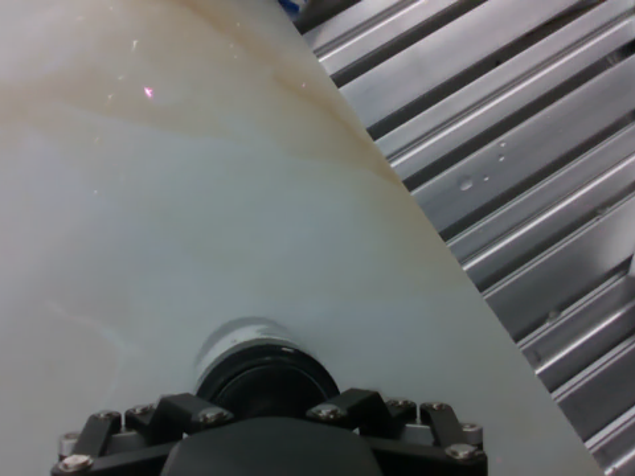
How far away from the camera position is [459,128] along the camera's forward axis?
390 millimetres

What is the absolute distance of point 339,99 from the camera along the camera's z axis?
374 millimetres

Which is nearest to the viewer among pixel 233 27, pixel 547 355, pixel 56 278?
pixel 56 278

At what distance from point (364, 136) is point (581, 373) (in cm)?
20.5

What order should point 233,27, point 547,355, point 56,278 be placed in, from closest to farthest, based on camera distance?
point 56,278 → point 233,27 → point 547,355

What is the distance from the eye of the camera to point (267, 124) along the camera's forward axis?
1.196 feet

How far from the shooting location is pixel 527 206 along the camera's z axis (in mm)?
396

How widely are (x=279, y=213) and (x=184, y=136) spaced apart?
0.074 m

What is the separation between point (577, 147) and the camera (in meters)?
0.405

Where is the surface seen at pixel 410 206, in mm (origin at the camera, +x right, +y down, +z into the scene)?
(58, -20, 379)

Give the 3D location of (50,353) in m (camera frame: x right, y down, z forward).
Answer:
(-0.152, 0.066, 0.334)

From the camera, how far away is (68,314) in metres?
0.337

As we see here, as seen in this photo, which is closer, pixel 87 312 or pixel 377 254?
pixel 87 312

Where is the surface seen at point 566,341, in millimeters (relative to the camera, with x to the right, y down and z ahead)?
(159, 66, 395)

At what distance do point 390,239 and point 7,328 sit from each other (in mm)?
231

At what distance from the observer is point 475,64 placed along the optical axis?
0.395 metres

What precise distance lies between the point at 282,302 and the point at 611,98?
259 millimetres

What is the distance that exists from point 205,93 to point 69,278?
0.446 feet

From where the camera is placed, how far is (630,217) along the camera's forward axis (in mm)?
409

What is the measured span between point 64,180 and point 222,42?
0.126 metres

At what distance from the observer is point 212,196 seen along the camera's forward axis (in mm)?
356

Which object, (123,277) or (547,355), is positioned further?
(547,355)
